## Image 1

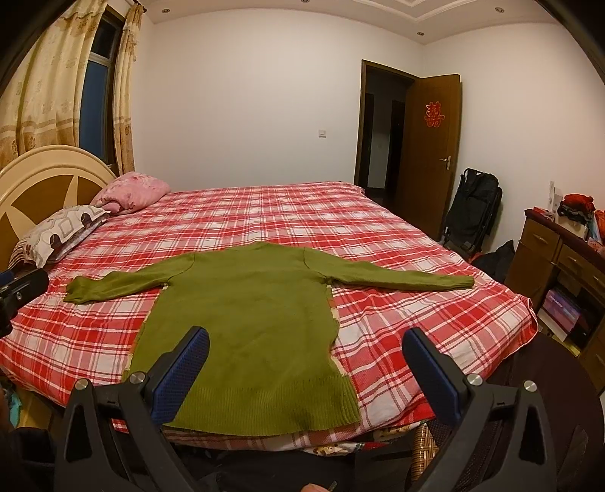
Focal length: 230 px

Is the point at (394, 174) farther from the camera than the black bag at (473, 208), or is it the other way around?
The point at (394, 174).
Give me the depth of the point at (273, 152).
Approximately 221 centimeters.
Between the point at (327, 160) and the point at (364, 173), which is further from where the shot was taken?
The point at (364, 173).
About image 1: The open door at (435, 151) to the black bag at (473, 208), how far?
Approximately 87 centimeters.
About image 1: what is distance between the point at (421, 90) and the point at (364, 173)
Approximately 214 centimeters.
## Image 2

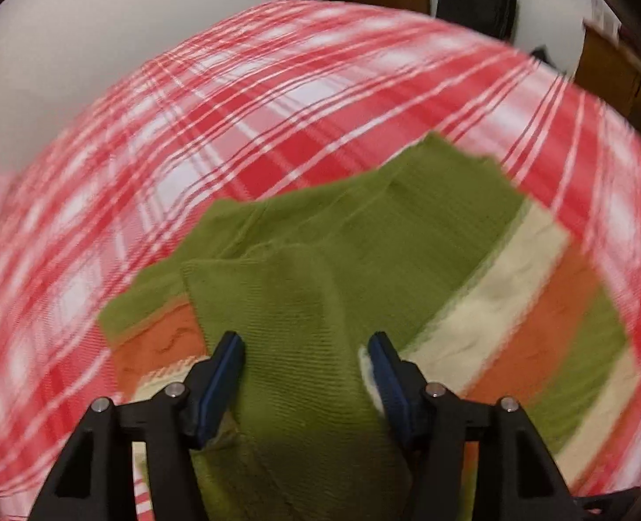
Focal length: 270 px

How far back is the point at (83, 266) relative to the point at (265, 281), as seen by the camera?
Approximately 6 centimeters.
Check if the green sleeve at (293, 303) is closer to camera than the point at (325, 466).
No.
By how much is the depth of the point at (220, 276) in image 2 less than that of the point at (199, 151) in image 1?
182 centimeters.
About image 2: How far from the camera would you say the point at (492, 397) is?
Approximately 9 centimeters.
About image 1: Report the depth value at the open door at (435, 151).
Approximately 214 centimeters.
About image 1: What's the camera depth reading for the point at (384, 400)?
Approximately 27 centimeters.
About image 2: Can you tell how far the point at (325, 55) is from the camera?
Approximately 29 centimeters.
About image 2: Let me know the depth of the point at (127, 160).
Approximately 26 centimeters.
